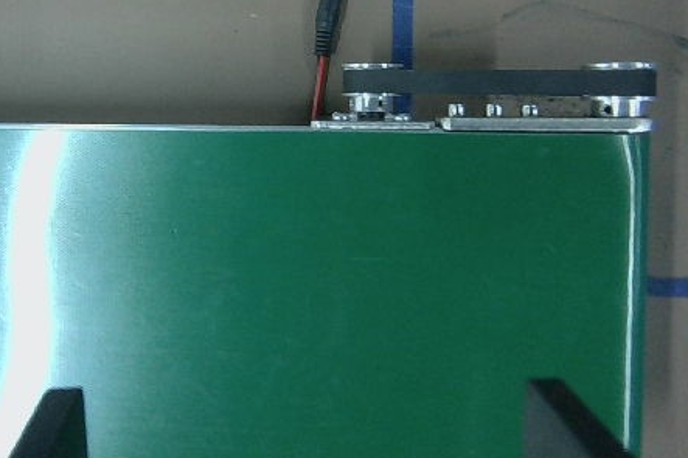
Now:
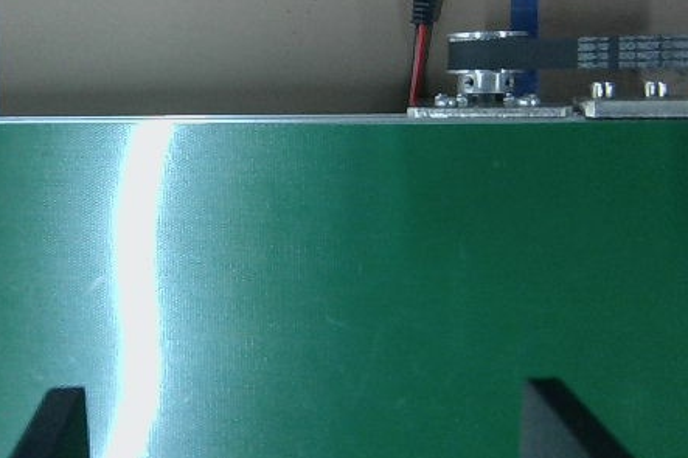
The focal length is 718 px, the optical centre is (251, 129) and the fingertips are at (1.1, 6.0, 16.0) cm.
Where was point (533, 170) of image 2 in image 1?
[405, 170]
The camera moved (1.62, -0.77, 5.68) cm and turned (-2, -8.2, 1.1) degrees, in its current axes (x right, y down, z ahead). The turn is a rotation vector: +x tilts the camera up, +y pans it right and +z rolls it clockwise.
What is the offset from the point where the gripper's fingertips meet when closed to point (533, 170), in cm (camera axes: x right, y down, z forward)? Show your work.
In image 1: (405, 170)
Lens distortion: small
Corrected for the turn = (405, 170) rotated by (2, 8.2, -1.1) degrees = (517, 142)
Shift in y = 142 - 170 = -28 px
Pixels from centre = 142 - 129 = 13 px
Depth = (focal length * move down - pixels from centre * move ahead) / shift = (718 * (-0.77) - 13 * 5.68) / (-28) = (-552.86 - 73.84) / (-28) = -626.7 / (-28) = 22.4 cm
Right of the camera = (x - centre x) * depth / focal length = (533 - 251) * 22.4 / 718 = 8.8 cm
Down from the camera = (y - centre y) * depth / focal length = (170 - 129) * 22.4 / 718 = 1.3 cm
Offset = (right, down, depth) - fingertips = (8.8, 1.3, 22.4) - (1.1, 6.0, 16.0) = (7.7, -4.7, 6.4) cm
Between the fingers? no
